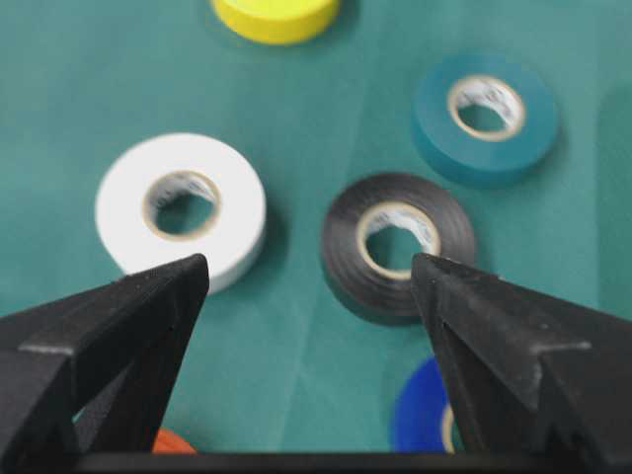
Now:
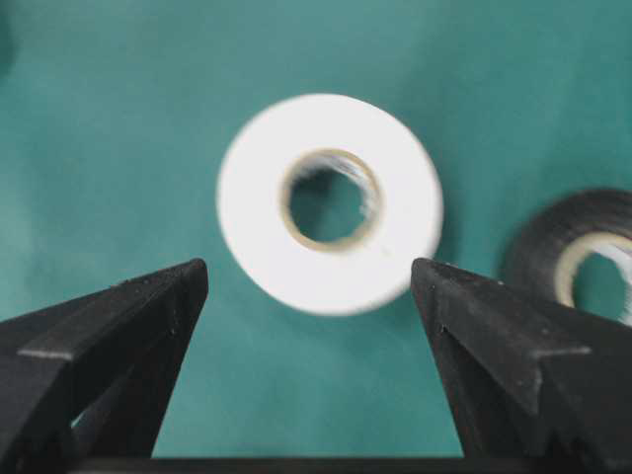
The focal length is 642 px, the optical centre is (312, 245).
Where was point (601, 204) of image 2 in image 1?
[385, 184]
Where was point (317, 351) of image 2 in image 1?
hidden
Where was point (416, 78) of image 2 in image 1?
[249, 126]
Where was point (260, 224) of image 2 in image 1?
[130, 227]
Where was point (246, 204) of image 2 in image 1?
[118, 215]
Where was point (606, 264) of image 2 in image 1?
[406, 234]
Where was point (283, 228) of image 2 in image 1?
[147, 228]
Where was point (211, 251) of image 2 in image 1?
[100, 262]
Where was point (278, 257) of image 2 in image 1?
[145, 248]
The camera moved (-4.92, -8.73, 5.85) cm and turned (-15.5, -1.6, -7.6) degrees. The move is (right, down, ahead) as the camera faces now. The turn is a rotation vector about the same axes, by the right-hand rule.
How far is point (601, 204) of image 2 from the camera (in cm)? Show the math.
Same point in image 1: (385, 184)
Lens distortion: small
With the camera's turn undone = (385, 184) rotated by (15.5, 1.6, 7.6) degrees = (429, 12)
Parallax in y = 12 − 204 = -192 px
Pixels from centre = 12 − 245 = -233 px
Depth = (focal length × move down − pixels from centre × move ahead) / parallax = (642 × (-8.73) − (-233) × 5.85) / (-192) = (-5604.66 − (-1363.05)) / (-192) = -4241.61 / (-192) = 22.1 cm
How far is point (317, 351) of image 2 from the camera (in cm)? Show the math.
Same point in image 1: hidden, so can't triangulate
Depth ≈ 22.9 cm
